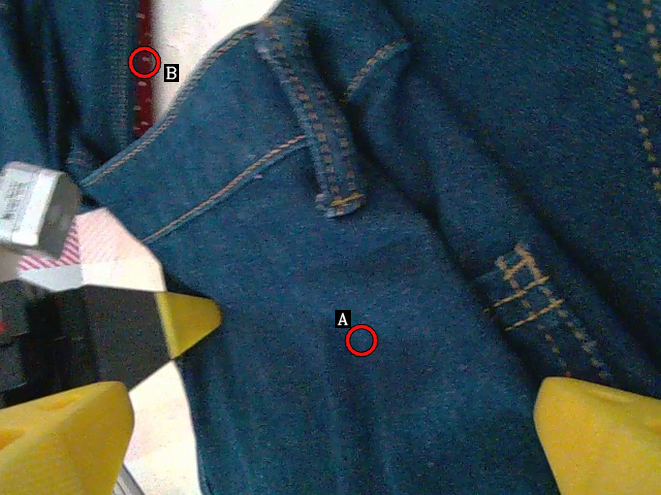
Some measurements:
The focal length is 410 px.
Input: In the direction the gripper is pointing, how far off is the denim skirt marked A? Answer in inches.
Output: 1.8 inches
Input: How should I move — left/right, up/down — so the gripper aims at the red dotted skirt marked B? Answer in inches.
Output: left: 5.3 inches, then up: 2.6 inches
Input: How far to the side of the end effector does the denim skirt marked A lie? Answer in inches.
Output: right: 0.4 inches
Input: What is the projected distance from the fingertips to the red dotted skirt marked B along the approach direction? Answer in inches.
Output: 9.9 inches
